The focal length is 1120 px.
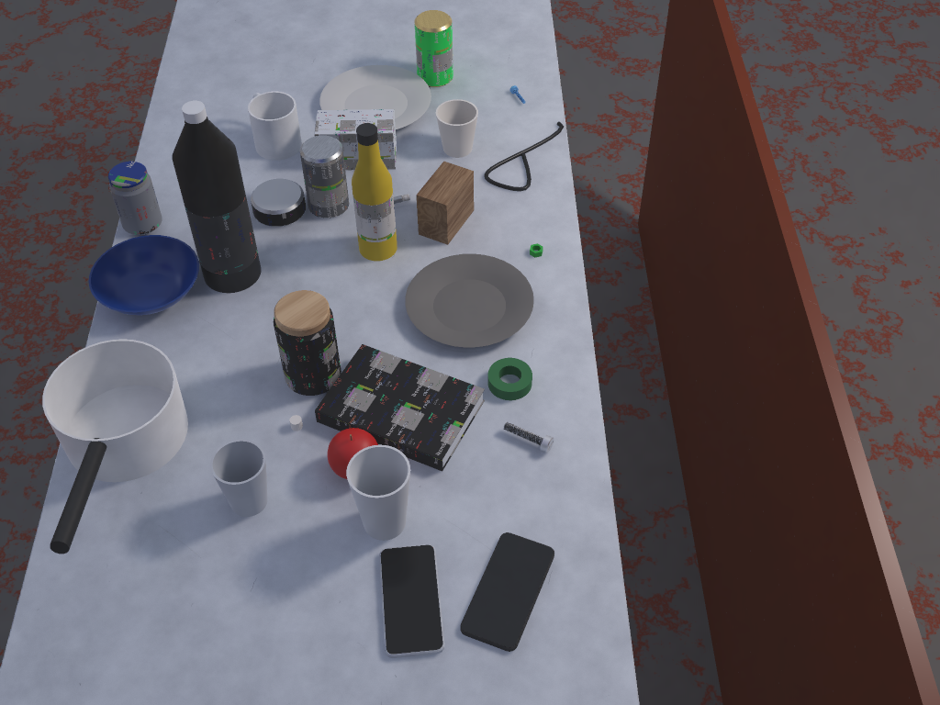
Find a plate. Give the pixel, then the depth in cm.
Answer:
[379, 92], 202.1 cm

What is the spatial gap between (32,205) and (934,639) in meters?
2.390

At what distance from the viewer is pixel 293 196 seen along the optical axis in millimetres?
1792

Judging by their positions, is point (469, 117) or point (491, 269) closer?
point (491, 269)

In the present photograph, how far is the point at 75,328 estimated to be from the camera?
8.793 feet

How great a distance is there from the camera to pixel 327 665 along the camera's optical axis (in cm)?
130.9

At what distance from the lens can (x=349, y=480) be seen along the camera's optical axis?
134.1cm

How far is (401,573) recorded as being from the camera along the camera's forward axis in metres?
1.379

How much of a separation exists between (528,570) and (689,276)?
41.32 inches

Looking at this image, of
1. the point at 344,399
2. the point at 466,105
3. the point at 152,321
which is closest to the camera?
the point at 344,399

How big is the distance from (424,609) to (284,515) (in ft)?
0.758

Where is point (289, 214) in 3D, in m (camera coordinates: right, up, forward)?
(-0.286, 0.219, 1.781)

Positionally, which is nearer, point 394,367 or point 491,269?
point 394,367

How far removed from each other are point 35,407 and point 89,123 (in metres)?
1.026

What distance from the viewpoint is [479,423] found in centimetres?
153.8

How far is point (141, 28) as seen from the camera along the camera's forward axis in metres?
3.498

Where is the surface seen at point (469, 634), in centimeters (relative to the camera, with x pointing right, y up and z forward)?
(-0.1, -33.3, 132.6)

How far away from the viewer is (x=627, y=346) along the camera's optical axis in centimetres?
262.8
